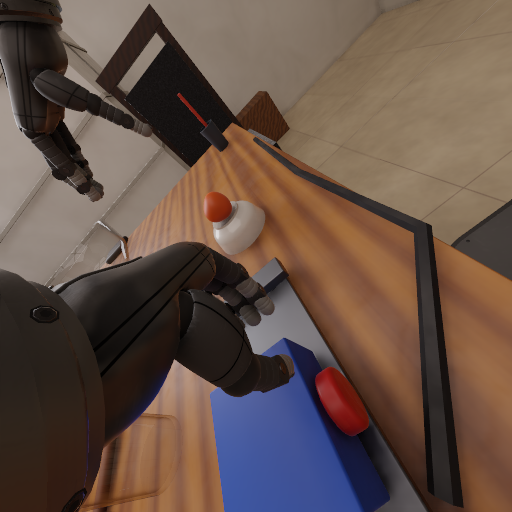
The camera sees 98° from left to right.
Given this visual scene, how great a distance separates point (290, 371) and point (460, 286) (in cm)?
16.1

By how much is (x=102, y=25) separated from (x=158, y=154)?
1.42 meters

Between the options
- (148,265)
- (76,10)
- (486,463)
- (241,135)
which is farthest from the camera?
(76,10)

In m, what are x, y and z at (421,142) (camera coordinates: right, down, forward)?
(0.906, -0.621, 1.205)

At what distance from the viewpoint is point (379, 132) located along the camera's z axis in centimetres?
145.3

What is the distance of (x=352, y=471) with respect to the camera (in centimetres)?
12.1

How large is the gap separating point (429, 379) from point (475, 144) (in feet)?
4.51

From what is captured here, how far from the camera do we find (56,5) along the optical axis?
0.655ft

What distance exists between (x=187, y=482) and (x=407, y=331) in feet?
0.92

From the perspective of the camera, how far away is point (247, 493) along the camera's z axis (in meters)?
0.14

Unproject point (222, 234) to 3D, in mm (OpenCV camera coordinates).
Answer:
(-59, -38, 387)

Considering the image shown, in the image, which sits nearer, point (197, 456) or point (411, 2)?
point (197, 456)

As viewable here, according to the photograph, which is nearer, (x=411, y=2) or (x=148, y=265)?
(x=148, y=265)

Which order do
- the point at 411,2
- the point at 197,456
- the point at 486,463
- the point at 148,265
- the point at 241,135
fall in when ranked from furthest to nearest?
the point at 411,2, the point at 241,135, the point at 197,456, the point at 486,463, the point at 148,265

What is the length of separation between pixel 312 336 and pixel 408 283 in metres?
0.10

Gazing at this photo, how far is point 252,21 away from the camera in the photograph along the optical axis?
82.10 inches

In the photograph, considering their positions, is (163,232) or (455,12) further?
(455,12)

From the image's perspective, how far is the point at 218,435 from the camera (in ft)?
0.56

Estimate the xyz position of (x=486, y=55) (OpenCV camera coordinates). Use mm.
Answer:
(1279, -1113, 1222)

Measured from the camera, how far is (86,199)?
1.53m

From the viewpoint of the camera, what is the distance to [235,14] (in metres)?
2.02

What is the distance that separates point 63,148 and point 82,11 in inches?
104.49

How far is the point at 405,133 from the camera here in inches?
51.51
